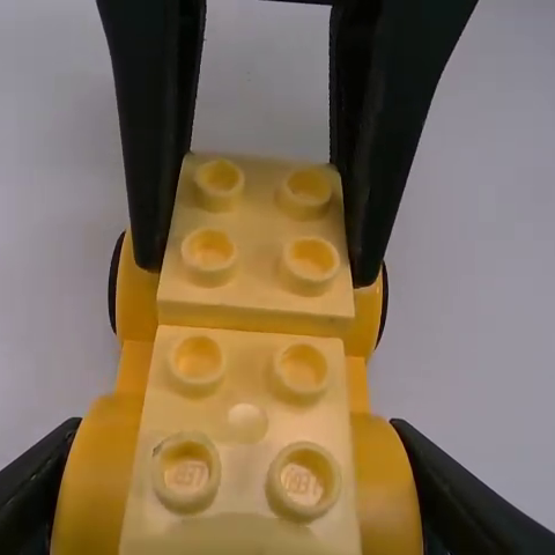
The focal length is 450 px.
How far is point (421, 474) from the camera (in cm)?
7.1
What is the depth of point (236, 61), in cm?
19.5
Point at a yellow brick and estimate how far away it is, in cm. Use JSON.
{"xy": [245, 471], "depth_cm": 6.3}
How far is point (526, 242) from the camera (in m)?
0.15
